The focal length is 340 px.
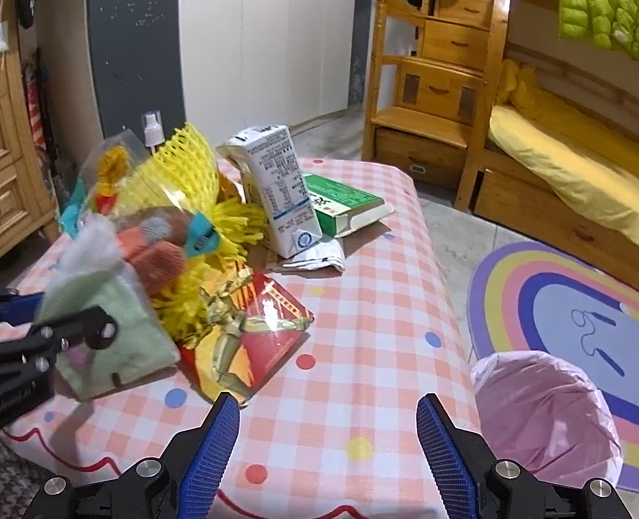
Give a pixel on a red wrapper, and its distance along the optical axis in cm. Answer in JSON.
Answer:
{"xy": [262, 332], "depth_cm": 20.9}

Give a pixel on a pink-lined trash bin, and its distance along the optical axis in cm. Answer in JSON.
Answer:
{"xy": [547, 416], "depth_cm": 39.8}

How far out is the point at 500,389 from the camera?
0.420 m

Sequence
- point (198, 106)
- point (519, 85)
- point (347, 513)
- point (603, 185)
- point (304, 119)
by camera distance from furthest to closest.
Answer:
point (304, 119)
point (519, 85)
point (198, 106)
point (603, 185)
point (347, 513)

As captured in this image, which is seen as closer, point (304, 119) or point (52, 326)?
point (52, 326)

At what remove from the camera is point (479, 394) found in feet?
1.299

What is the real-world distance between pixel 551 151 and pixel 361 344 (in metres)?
1.236

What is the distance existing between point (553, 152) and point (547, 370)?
1.005 meters

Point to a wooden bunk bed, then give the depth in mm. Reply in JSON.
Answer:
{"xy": [603, 170], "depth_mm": 1003}

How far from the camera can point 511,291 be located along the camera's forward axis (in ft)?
3.022

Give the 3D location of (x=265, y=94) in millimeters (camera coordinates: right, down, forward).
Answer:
(-278, -860, 1615)

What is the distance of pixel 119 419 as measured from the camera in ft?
0.563

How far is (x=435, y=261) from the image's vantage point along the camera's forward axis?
34.8 centimetres

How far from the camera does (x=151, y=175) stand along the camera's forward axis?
0.727ft

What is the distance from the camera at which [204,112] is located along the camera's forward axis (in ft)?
4.353

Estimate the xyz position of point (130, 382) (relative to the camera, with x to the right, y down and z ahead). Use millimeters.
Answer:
(-126, 76, 191)

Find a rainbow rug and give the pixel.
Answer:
(630, 360)

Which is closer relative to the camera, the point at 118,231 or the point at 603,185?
the point at 118,231

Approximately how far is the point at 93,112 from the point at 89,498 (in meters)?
1.237

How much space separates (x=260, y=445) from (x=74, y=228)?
0.742 feet

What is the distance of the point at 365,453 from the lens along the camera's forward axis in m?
0.165

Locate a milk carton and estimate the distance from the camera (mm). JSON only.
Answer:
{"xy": [279, 187], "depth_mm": 256}

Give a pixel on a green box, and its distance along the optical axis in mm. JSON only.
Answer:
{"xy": [346, 204], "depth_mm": 316}
